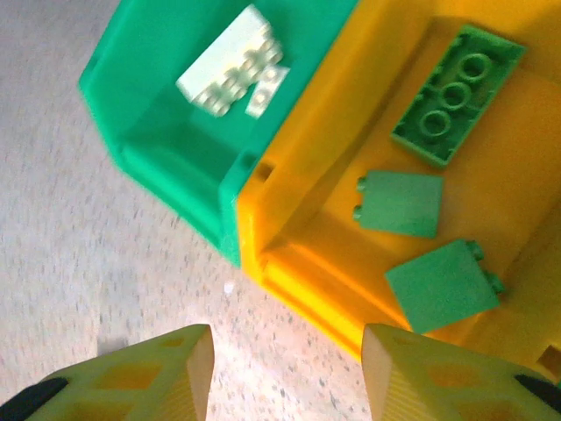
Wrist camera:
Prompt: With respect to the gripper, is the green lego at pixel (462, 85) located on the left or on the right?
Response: Looks like right.

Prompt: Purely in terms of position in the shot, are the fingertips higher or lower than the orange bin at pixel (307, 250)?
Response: The fingertips are lower in the shot.

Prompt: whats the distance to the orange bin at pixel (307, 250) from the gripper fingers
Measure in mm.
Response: 112 mm.

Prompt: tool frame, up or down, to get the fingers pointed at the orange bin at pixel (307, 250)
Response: It's down.

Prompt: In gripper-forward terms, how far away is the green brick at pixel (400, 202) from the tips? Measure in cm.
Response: Roughly 9.2 cm.

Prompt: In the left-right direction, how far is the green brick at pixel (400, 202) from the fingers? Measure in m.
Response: Approximately 0.059 m to the right.

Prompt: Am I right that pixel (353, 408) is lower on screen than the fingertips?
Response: Yes.

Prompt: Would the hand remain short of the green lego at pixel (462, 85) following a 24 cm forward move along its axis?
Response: no

